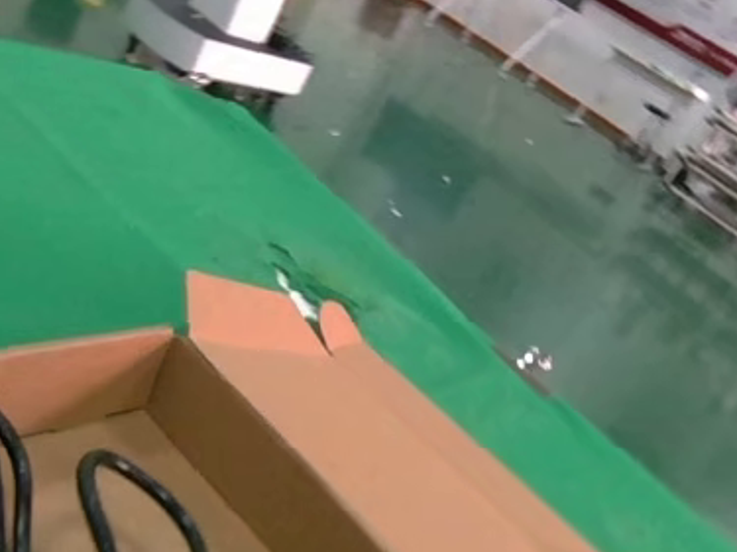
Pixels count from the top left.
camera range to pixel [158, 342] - 39.9 cm
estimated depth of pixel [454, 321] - 73.2 cm
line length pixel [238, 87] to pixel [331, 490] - 299.7 cm
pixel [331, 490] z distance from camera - 36.4 cm
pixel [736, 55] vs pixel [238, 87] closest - Pixel [238, 87]
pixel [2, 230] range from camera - 50.0 cm
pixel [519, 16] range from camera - 636.5 cm
